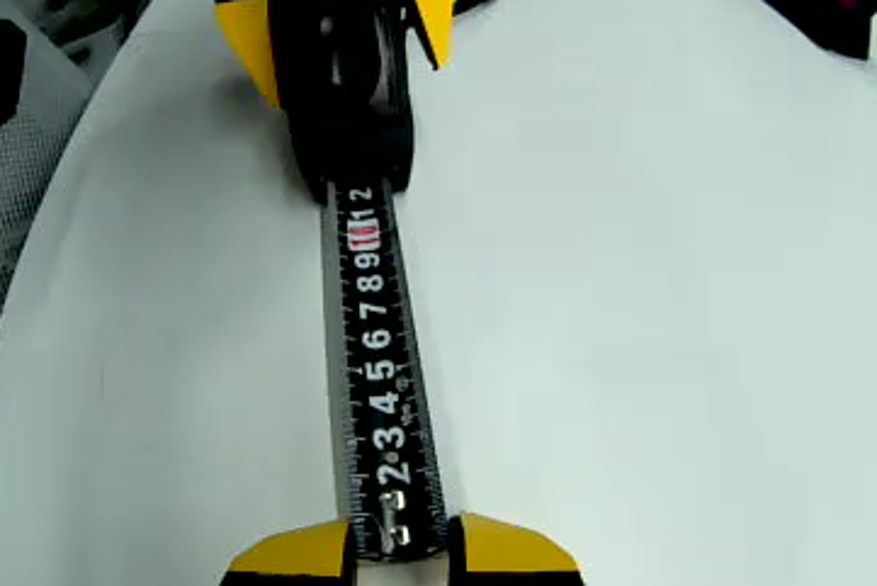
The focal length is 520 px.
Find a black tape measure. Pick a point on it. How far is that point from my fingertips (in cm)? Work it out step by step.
Where the fingertips would meet: pixel (420, 498), depth ≈ 12.5 cm
Black tape measure: pixel (394, 509), depth ≈ 11.8 cm
Ahead = object depth - fingertip depth = 11.8 - 12.5 = -0.7 cm
Right of the fingertips ≈ -0.7 cm
Down from the fingertips ≈ -0.1 cm
Distance = √(ahead² + right² + down²) = √((-0.7)² + (-0.7)² + (-0.1)²) = 1.0 cm
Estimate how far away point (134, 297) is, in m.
0.181
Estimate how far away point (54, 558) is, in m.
0.120
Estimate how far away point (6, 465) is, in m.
0.139
